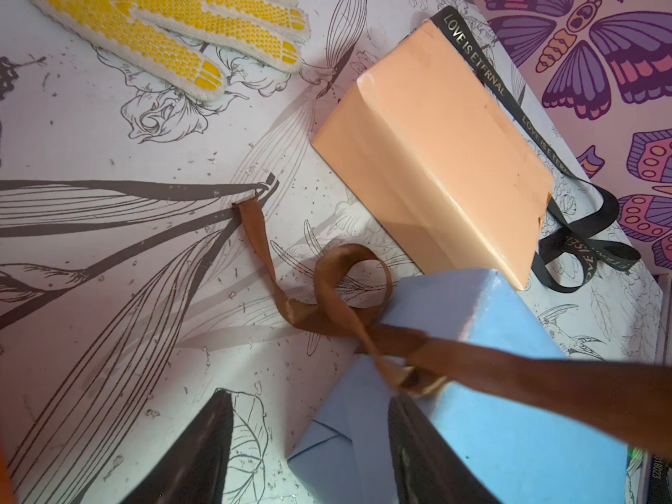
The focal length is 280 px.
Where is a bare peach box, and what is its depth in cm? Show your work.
Pixel: (417, 139)
Opposite edges: (363, 74), (530, 266)
Apparent size = √((530 − 363)² + (266 − 74)²) = 254 px
Physical size ≈ 16.5 cm
Distance from the camera = focal length × physical size ÷ apparent size = 280 × 16.5 ÷ 254 = 18.2 cm
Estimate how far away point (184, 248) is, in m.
0.16
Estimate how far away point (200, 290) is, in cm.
16.1
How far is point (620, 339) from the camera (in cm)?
34.3
